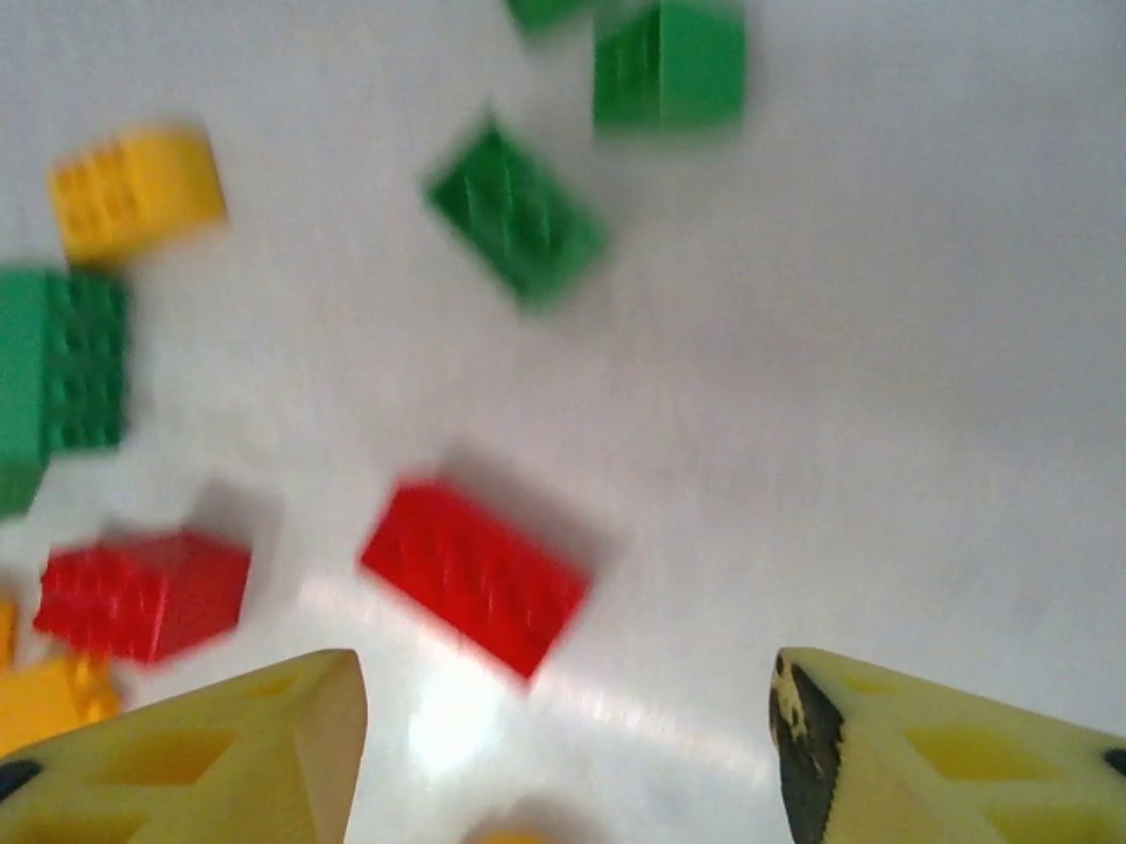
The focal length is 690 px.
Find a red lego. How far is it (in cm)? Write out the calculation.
Location: (143, 598)
Edge pixels: (129, 659), (151, 536)
Span in the image = sqrt((151 - 129)^2 + (659 - 536)^2) = 125 px
True span ≈ 3.8 cm
Depth = focal length * true span / span in the image = 690 * 3.8 / 125 = 21.0 cm
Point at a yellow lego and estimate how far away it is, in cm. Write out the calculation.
Location: (143, 189)
Edge pixels: (58, 225), (212, 158)
Span in the image = sqrt((212 - 58)^2 + (225 - 158)^2) = 168 px
True span ≈ 5.6 cm
Depth = focal length * true span / span in the image = 690 * 5.6 / 168 = 23.0 cm
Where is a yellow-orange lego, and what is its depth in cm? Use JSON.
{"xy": [60, 695], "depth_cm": 24.8}
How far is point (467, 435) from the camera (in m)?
0.221
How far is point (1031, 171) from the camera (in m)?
0.181
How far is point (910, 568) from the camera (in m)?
0.191
